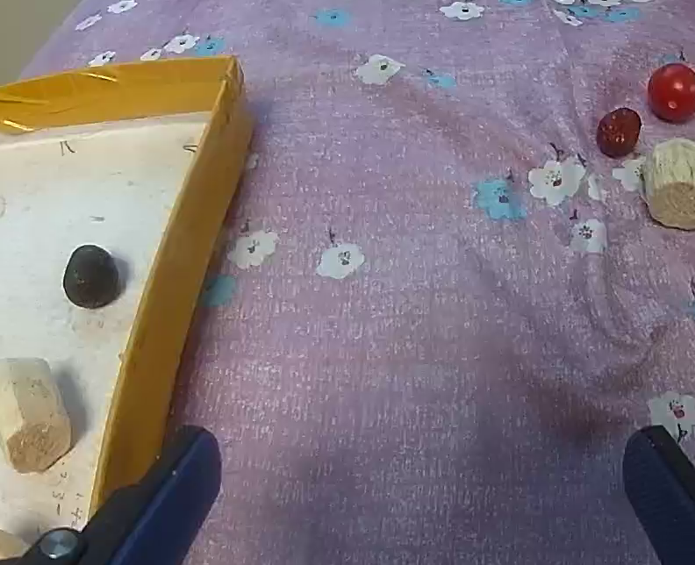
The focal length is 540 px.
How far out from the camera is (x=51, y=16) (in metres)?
1.260

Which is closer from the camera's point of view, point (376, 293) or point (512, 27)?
point (376, 293)

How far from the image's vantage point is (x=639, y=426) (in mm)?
155

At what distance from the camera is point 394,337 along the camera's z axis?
0.190 m

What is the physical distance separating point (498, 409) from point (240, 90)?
0.181 metres

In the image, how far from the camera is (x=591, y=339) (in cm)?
17.5

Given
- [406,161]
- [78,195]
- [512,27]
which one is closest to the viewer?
[406,161]

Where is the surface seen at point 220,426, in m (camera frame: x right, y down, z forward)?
(-0.046, 0.051, 0.183)

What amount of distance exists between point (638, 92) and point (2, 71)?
184.4cm

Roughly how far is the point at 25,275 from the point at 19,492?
107 mm

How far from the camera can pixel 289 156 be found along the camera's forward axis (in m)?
0.252

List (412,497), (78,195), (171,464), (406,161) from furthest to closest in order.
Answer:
(78,195)
(406,161)
(412,497)
(171,464)

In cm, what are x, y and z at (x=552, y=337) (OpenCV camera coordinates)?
(7.1, 1.9, 17.9)

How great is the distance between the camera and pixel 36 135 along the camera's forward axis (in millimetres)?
288

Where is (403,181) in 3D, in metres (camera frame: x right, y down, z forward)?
(0.024, -0.044, 0.231)

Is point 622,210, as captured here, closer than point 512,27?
Yes

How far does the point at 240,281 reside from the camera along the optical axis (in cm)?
21.6

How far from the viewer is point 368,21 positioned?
1.026ft

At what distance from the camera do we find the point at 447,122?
245mm

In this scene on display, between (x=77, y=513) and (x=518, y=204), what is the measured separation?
0.694 feet

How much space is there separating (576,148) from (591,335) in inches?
3.68

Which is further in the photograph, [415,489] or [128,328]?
[128,328]

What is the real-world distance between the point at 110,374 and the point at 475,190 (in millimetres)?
168
